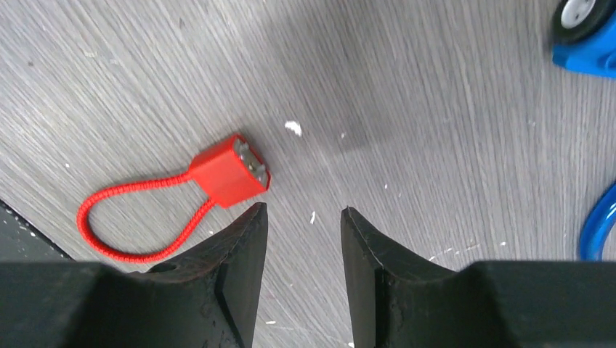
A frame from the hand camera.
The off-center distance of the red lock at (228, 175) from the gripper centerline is 4.0cm left.
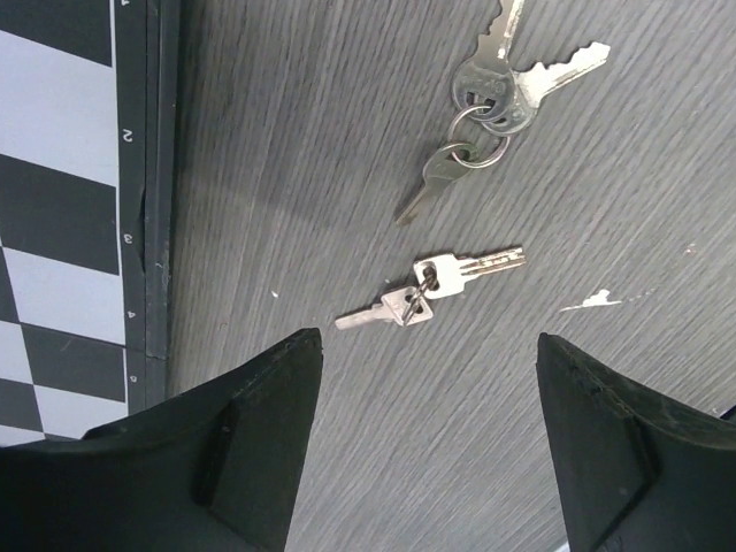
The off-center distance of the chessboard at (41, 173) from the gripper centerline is 11.1cm left.
